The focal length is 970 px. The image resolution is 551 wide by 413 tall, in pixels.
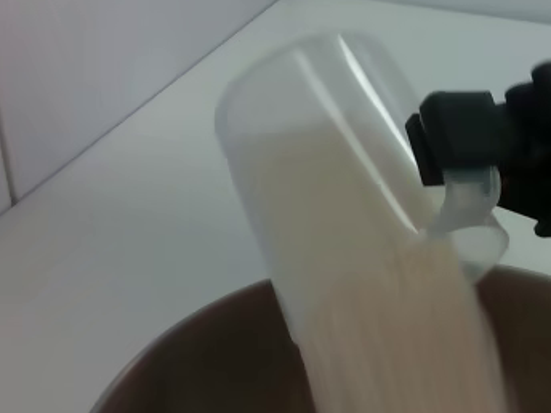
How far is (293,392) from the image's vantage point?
0.37 meters

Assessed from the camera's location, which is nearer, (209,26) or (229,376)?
(229,376)

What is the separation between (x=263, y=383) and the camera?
36.2 centimetres

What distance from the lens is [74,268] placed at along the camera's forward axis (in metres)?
0.52

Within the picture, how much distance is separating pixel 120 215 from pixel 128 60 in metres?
0.14

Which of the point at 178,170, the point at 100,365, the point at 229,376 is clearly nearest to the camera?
the point at 229,376

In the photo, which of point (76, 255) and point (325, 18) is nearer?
point (76, 255)

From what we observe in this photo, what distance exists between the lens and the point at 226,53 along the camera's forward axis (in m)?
0.77

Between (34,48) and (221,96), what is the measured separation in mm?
167

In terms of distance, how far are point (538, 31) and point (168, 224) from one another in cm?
39.0

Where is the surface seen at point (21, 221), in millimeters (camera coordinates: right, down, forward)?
(-144, 9, 562)

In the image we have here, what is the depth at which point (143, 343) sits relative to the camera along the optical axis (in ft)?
1.54

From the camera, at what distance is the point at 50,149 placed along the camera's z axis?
598mm

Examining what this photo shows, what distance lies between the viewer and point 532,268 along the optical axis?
51.3 cm

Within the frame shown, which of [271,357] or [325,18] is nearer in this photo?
[271,357]

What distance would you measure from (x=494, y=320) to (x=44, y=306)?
0.23 meters

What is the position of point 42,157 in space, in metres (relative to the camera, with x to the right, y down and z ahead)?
(-0.139, -0.029, 0.593)

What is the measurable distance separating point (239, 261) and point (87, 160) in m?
0.15

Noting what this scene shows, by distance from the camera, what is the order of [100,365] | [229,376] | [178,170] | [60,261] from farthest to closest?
[178,170] → [60,261] → [100,365] → [229,376]

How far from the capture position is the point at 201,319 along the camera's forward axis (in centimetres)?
34.0

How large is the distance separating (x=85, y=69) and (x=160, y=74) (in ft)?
0.31

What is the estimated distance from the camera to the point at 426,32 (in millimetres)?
792

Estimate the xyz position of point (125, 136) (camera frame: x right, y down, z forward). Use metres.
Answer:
(-0.098, -0.046, 0.648)
